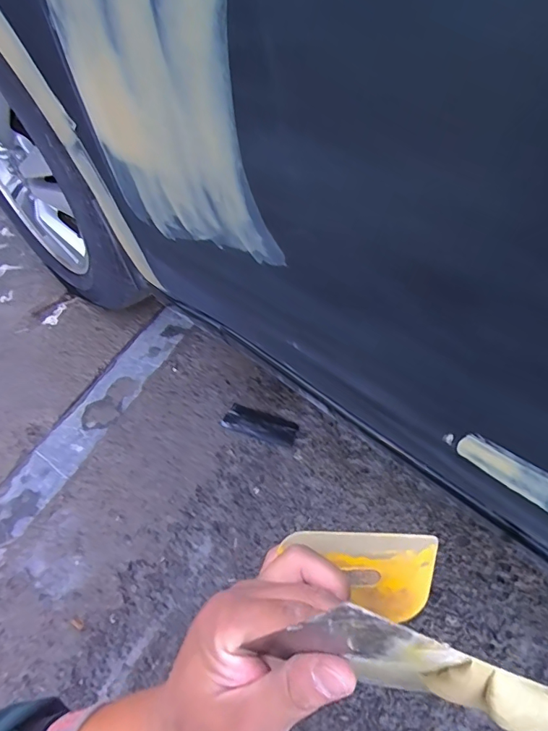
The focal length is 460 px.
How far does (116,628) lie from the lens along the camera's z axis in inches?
25.93

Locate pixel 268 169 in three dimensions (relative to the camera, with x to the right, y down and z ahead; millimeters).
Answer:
(-4, -152, 355)

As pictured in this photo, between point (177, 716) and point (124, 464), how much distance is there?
65.3cm

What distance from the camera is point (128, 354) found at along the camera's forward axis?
3.280 feet

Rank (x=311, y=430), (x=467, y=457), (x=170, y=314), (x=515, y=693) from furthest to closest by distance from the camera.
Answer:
(x=170, y=314) → (x=311, y=430) → (x=467, y=457) → (x=515, y=693)

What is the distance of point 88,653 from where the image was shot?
63.9 cm

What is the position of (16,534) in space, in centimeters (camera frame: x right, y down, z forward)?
(-42.8, 28.0, 76.0)

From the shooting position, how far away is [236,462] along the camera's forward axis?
81.7 centimetres

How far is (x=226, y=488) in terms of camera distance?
0.779 meters

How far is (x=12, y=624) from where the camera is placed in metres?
0.673

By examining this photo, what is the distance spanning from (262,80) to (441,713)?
725 mm

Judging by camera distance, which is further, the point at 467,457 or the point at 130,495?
the point at 130,495

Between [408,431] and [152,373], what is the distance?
25.40 inches

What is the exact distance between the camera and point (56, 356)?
3.298 ft

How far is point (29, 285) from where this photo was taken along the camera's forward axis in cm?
118.6

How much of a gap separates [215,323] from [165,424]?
0.949ft

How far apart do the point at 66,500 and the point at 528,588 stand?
0.748 m

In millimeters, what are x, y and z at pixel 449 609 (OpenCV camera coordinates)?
(253, 351, 661)

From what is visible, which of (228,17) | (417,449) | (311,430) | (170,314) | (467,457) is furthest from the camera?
(170,314)

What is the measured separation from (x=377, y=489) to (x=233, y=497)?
24.3cm

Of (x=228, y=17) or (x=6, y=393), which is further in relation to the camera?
(x=6, y=393)

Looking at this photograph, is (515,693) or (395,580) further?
(395,580)

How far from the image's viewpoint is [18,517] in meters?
0.780
